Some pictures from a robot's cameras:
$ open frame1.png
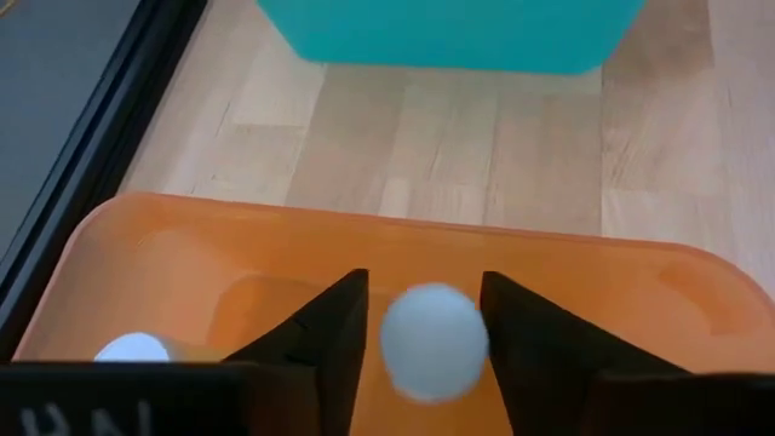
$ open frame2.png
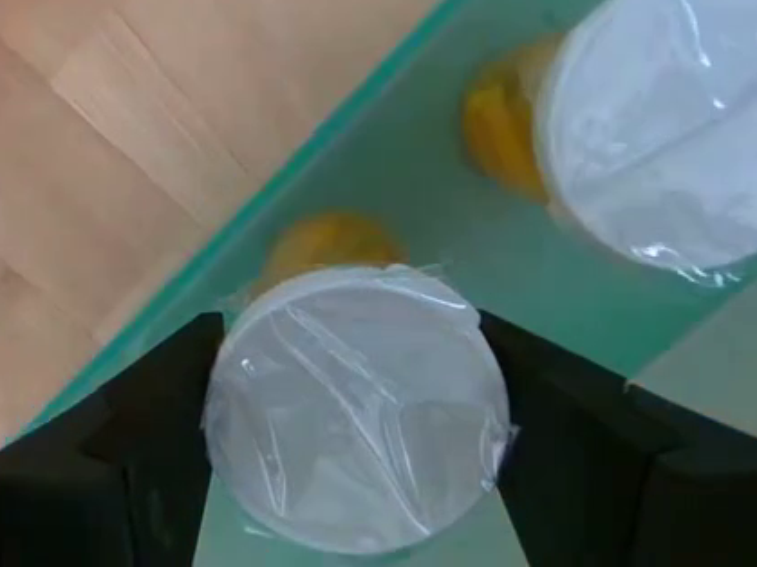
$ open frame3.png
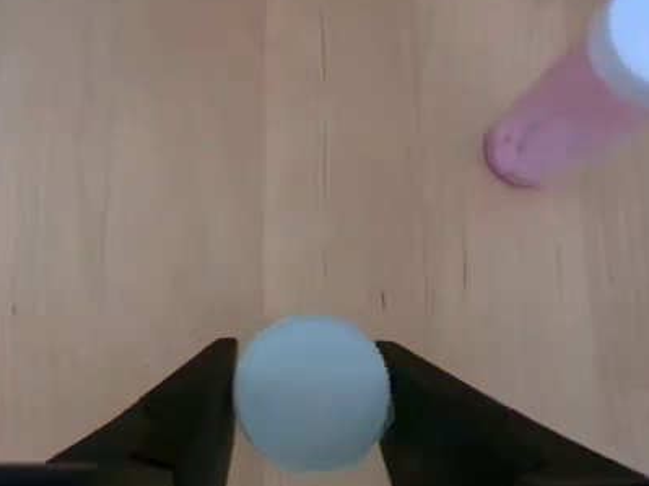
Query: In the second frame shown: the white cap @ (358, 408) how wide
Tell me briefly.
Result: Measured across, the white cap @ (358, 408) comes to 4.4 centimetres.
